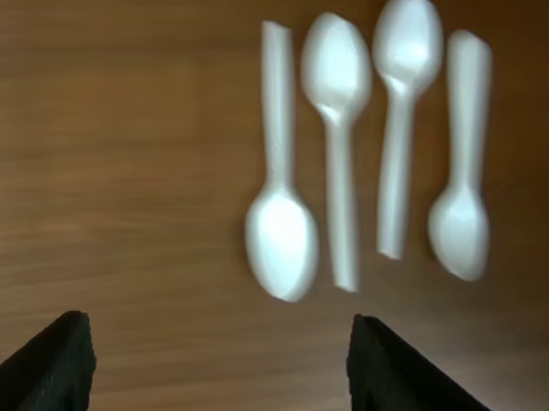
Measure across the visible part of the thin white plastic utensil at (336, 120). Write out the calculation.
True size ≈ 16.8 cm
Endpoints: (336, 15), (336, 284)
Size in pixels = 284 - 15 = 269 px
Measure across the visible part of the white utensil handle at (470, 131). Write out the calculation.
True size ≈ 10.3 cm
Endpoints: (470, 34), (470, 185)
Size in pixels = 185 - 34 = 151 px
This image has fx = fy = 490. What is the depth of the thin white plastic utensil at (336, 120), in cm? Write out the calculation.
Distance = focal length × true size / size in pixels = 490 × 16.8 / 269 = 30.6 cm
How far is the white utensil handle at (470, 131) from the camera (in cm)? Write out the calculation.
Distance = focal length × true size / size in pixels = 490 × 10.3 / 151 = 33.4 cm
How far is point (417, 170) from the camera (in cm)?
32.3
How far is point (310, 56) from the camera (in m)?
0.311
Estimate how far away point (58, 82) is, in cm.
29.2
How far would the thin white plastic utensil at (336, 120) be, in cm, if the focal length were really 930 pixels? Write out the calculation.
Distance = focal length × true size / size in pixels = 930 × 16.8 / 269 = 58.1 cm
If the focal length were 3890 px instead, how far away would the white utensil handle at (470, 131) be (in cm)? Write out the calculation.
Distance = focal length × true size / size in pixels = 3890 × 10.3 / 151 = 265.3 cm
